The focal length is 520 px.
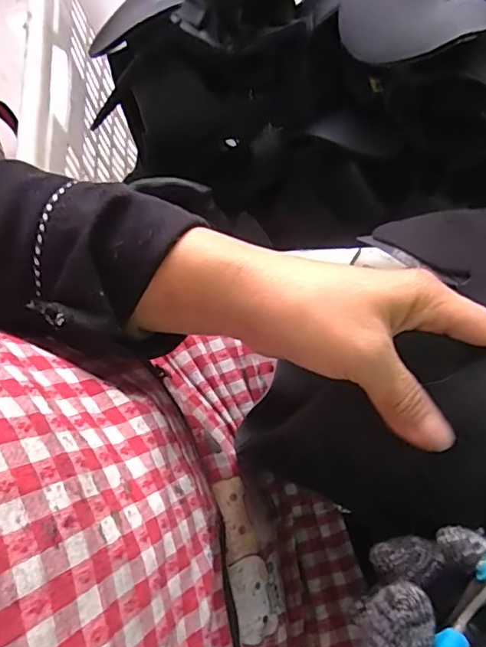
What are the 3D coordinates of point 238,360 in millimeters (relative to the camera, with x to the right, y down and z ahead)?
(-3, 29, 404)

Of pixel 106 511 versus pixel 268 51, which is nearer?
pixel 106 511

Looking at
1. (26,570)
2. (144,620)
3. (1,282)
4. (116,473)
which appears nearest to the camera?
(26,570)

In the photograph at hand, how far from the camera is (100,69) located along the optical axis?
0.781m

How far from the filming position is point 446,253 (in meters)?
0.321

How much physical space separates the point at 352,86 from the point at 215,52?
7.91 inches

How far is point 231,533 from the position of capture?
32.2 centimetres

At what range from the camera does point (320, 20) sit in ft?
2.258

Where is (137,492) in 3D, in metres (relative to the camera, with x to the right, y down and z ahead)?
(-0.044, 0.072, 0.220)

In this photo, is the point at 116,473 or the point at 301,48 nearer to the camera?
the point at 116,473

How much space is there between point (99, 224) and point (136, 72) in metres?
0.469

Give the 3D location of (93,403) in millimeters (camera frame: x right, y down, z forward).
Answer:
(-69, 37, 243)

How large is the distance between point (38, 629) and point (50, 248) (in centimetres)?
17.3

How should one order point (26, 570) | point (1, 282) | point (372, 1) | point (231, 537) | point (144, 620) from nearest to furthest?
1. point (26, 570)
2. point (144, 620)
3. point (1, 282)
4. point (231, 537)
5. point (372, 1)

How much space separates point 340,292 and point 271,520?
0.219 meters

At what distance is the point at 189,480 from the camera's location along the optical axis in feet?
0.883

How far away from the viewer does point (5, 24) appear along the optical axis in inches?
42.61

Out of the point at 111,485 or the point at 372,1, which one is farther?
the point at 372,1

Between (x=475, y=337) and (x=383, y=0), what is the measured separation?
22.37 inches

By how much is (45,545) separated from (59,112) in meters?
0.587

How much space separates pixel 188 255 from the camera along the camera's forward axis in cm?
25.0

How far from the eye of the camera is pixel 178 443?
280 millimetres

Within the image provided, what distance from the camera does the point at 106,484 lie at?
0.673ft
